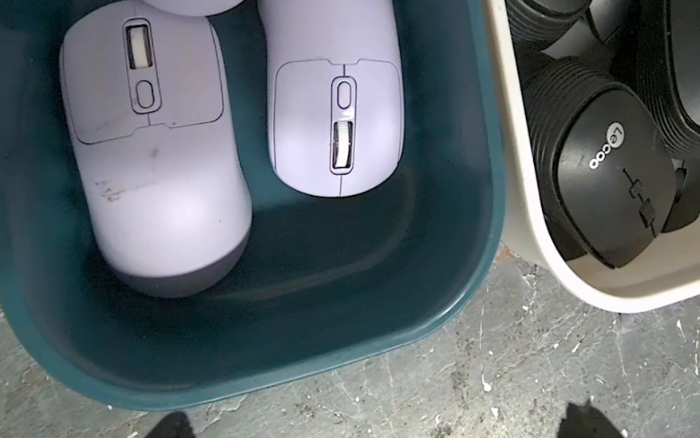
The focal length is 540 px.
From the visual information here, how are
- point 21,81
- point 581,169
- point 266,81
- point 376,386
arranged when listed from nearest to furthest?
point 21,81
point 581,169
point 266,81
point 376,386

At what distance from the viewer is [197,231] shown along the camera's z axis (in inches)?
8.17

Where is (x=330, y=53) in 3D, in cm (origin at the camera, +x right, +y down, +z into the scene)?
(-0.7, -6.2, 20.7)

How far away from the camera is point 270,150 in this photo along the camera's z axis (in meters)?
0.222

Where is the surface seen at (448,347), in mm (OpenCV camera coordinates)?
(49, 56, 266)

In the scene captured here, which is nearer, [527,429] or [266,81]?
[266,81]

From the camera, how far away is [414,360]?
26.2cm

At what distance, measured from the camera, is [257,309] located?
23.5 cm

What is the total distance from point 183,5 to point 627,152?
0.185 m

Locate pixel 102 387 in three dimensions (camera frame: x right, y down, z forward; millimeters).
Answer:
(-72, 45, 169)

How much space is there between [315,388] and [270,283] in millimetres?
50

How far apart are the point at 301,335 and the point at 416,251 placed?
0.207 ft

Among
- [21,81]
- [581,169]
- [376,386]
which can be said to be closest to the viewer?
[21,81]

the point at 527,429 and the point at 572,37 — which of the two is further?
the point at 527,429

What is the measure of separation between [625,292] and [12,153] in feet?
0.731

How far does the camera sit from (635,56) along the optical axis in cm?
24.9

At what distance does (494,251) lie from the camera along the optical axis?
19.5cm

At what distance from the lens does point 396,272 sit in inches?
9.27

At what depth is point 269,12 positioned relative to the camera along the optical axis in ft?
0.701

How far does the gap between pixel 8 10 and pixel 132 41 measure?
0.038 metres

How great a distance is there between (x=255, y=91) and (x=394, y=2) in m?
0.075

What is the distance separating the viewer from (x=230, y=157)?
0.210m
